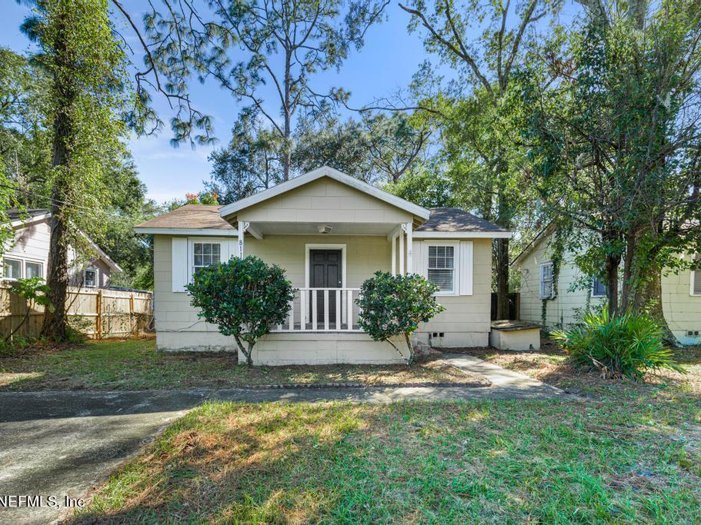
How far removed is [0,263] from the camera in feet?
36.6

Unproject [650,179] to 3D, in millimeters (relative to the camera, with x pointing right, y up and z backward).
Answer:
(5372, 1495, -6583)

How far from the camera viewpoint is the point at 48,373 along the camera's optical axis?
638 cm

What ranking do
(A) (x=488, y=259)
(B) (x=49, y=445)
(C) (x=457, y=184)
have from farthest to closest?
(C) (x=457, y=184) → (A) (x=488, y=259) → (B) (x=49, y=445)

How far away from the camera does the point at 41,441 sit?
351 centimetres

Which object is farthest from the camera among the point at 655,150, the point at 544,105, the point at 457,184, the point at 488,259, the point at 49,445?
the point at 457,184

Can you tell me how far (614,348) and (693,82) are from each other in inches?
207

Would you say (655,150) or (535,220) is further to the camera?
(535,220)

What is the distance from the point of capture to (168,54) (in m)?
8.91

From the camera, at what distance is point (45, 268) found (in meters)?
13.5

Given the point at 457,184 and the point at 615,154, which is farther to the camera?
the point at 457,184

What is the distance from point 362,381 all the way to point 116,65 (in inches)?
426

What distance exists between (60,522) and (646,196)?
353 inches

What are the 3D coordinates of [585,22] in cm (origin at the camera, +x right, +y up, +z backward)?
(565, 580, -880)

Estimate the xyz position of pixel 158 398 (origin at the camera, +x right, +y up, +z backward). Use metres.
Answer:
(-2.79, -1.97, -5.06)

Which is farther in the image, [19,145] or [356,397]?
[19,145]

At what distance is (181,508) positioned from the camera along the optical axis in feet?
7.84

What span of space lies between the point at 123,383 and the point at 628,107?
10.4 metres

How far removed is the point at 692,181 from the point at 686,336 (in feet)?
20.4

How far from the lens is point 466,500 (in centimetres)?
257

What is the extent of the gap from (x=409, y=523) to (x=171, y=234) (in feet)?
28.8

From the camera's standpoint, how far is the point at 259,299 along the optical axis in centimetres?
645

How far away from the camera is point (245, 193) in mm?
21553
